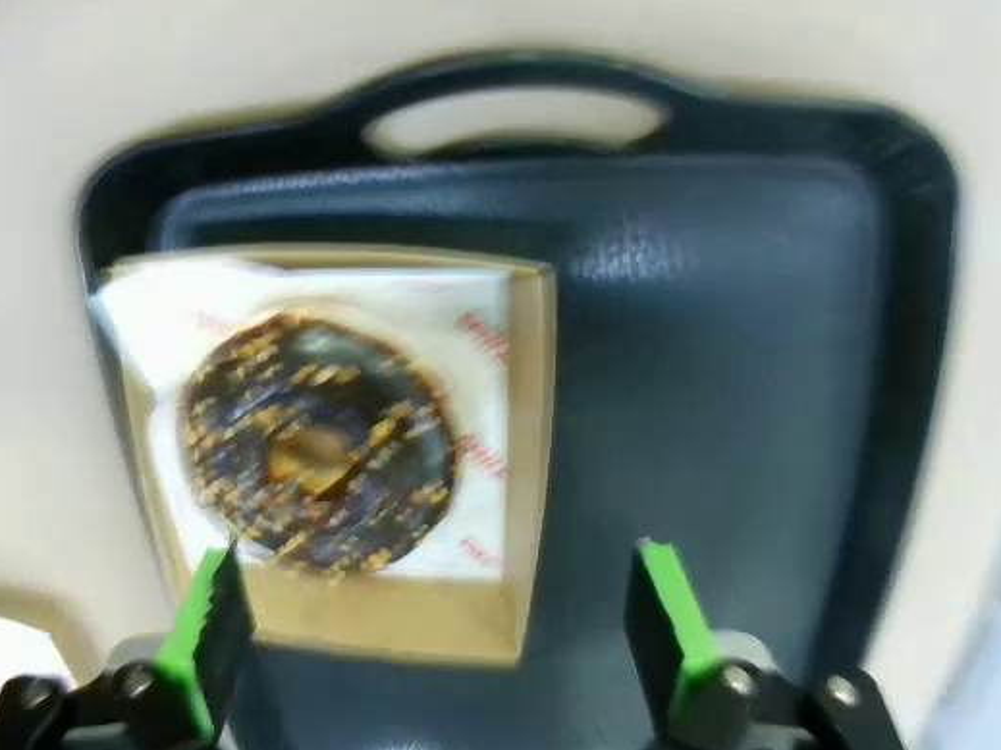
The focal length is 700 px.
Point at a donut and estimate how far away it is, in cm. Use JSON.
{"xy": [317, 440], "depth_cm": 20.9}
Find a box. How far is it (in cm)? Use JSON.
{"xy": [373, 616], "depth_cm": 25.0}
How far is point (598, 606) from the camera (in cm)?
26.4
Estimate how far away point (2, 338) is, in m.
0.25
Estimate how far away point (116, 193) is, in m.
0.20
